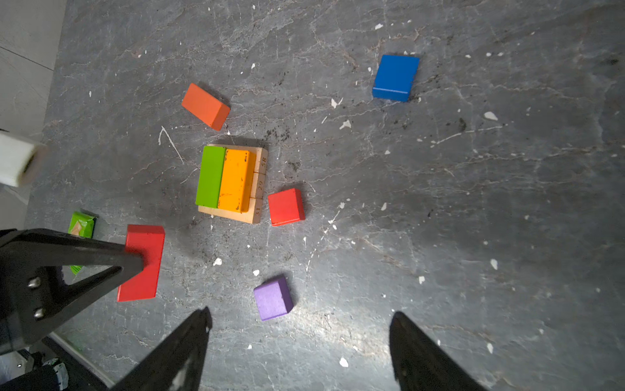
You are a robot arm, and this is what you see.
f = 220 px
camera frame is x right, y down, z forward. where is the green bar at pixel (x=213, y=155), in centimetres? (-8.9, -4.0, 22.9)
